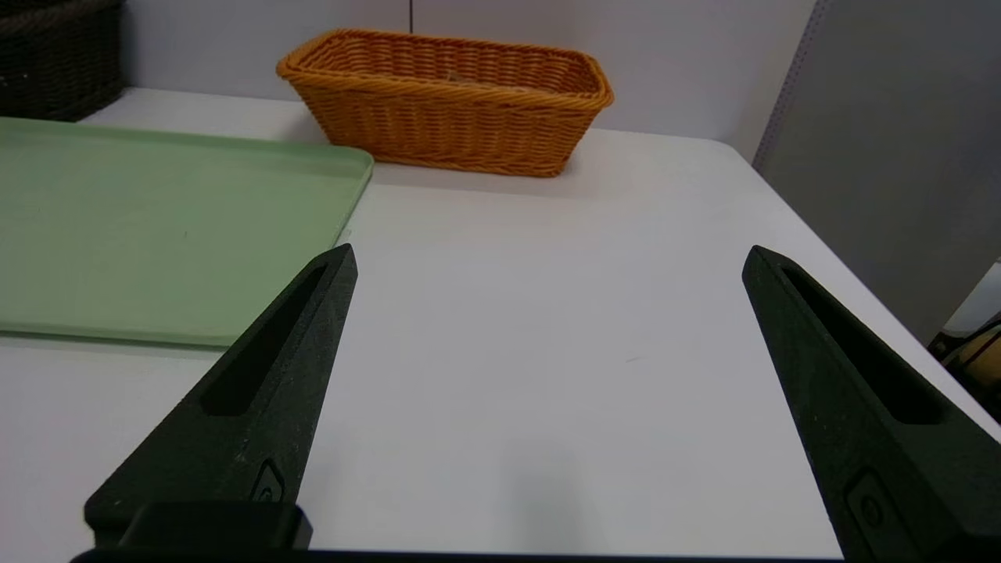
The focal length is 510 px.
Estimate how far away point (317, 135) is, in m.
0.523
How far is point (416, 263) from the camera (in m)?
0.356
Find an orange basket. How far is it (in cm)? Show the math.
Location: (446, 105)
Endpoints: (293, 88), (595, 117)
Span in pixels = √((595 - 293)² + (117 - 88)²) = 303 px
Actual span ≈ 25.9 cm
Depth = focal length × actual span / span in pixels = 510 × 25.9 / 303 = 43.6 cm
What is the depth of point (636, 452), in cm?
24.7
